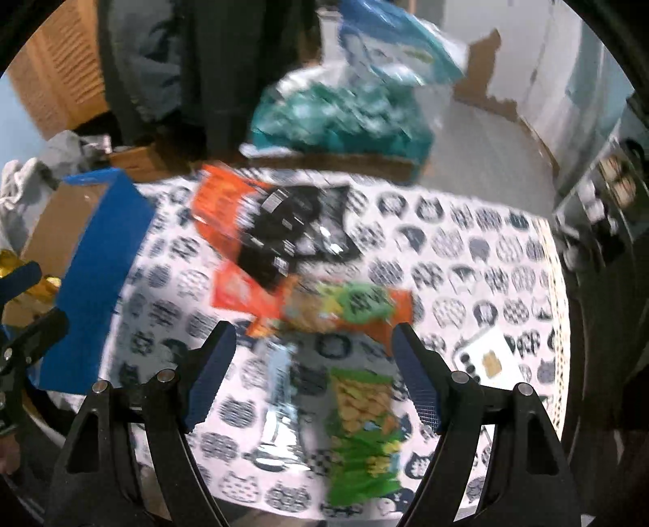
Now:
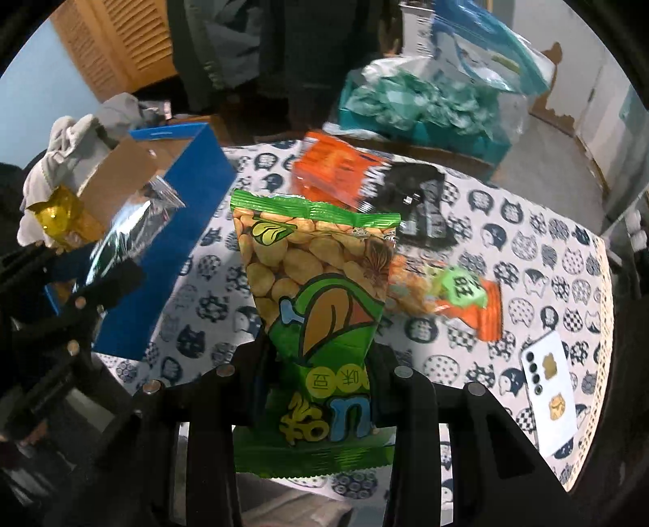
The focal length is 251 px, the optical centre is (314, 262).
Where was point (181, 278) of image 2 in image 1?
[115, 316]
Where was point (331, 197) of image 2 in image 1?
[216, 231]
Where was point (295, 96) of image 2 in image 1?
[210, 124]
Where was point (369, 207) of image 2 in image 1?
[249, 237]
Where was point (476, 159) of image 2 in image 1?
[398, 160]
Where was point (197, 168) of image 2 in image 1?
[116, 212]
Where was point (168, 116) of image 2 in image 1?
[109, 150]
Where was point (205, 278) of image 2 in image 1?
[133, 316]
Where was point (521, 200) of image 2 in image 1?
[440, 196]
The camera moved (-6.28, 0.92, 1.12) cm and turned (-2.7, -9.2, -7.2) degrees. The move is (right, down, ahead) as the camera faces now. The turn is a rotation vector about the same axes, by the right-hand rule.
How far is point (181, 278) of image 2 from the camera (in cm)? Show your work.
Match in image 1: (115, 316)
Lens distortion: too large to triangulate
Depth by eye ≈ 29.9 cm
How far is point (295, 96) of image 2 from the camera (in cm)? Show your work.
Match in image 1: (210, 124)
Lens distortion: too large to triangulate
Depth by eye ≈ 39.2 cm
